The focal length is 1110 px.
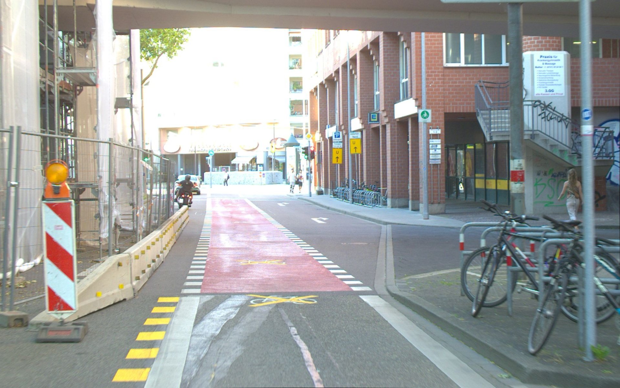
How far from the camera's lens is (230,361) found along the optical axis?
931cm

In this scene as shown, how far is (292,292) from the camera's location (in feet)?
49.0

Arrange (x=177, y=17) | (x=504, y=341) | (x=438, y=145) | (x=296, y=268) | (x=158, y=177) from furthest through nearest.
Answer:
1. (x=438, y=145)
2. (x=177, y=17)
3. (x=158, y=177)
4. (x=296, y=268)
5. (x=504, y=341)

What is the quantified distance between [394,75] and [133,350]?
37.9m

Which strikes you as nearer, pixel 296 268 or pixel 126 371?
pixel 126 371

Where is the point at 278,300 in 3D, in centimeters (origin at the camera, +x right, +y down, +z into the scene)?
(-37, 137, 1381)

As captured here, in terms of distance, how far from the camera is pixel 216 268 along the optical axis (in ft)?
61.2

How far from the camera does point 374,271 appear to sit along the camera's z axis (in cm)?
1845

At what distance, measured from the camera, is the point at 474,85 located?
39597 millimetres

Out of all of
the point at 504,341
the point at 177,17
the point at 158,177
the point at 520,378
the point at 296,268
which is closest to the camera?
the point at 520,378

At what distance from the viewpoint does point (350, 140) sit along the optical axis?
6481cm

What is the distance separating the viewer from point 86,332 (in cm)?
1020

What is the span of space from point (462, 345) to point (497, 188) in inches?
1487

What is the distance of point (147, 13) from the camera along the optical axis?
23.7 metres

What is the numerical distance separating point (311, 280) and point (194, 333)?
18.8 ft

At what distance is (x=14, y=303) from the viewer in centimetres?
1357

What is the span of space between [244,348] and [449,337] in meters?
2.08

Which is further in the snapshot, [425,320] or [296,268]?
[296,268]

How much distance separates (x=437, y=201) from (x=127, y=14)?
15.3m

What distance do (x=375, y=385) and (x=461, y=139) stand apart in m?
40.0

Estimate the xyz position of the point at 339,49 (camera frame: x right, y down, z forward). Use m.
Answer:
(1.92, -8.56, 68.02)

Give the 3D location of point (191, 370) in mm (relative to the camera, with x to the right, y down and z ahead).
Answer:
(-935, 1431, 8851)

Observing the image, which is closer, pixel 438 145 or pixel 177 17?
pixel 177 17
